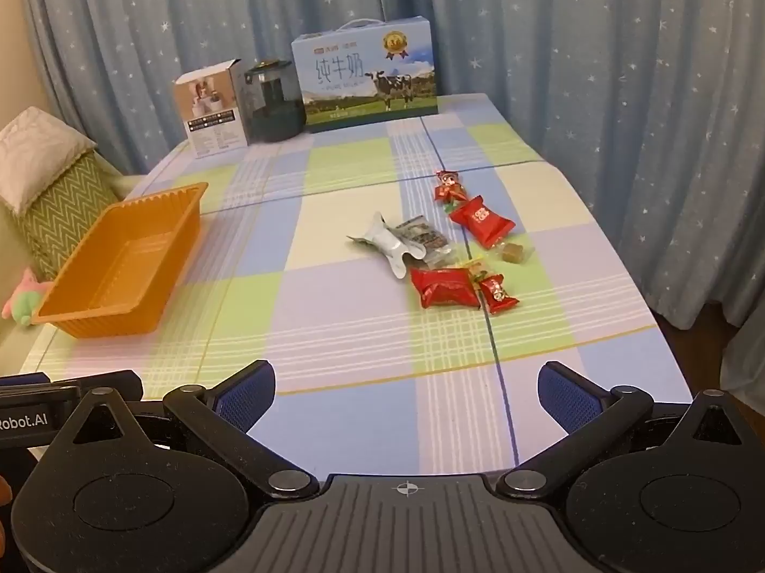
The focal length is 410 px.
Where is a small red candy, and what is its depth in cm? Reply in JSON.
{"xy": [487, 227], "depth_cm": 46.5}
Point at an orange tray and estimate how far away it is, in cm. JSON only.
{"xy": [116, 282], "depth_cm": 49.2}
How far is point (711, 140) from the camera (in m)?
0.822
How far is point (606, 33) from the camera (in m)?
0.753
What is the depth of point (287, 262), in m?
0.485
